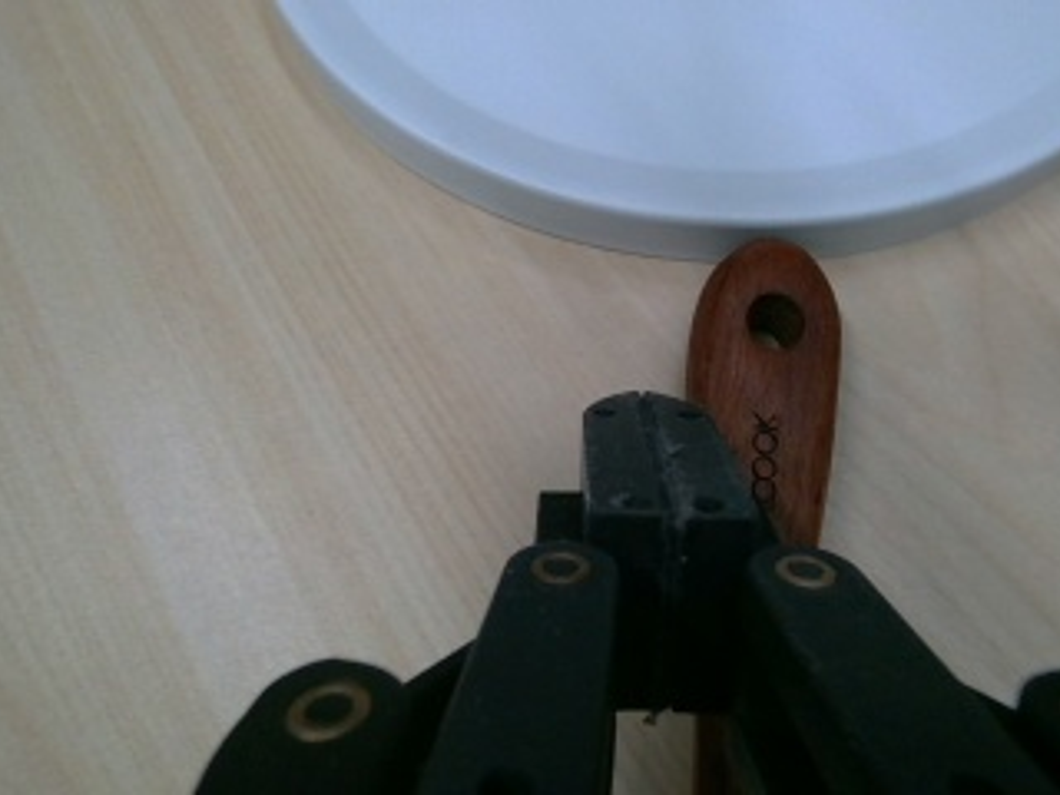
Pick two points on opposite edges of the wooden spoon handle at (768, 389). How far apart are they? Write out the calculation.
True span ≈ 2.0 cm
Edges: (686, 382), (837, 396)
Span in the image = √((837 - 686)² + (396 - 382)²) = 152 px
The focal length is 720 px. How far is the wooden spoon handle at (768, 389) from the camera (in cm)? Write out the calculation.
Distance from the camera = focal length × true span / span in the image = 720 × 2.0 / 152 = 9.5 cm
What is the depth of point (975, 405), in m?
0.120
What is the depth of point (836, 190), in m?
0.123
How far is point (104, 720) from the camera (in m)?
0.109
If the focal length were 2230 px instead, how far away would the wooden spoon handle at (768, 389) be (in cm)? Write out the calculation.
Distance from the camera = focal length × true span / span in the image = 2230 × 2.0 / 152 = 29.3 cm
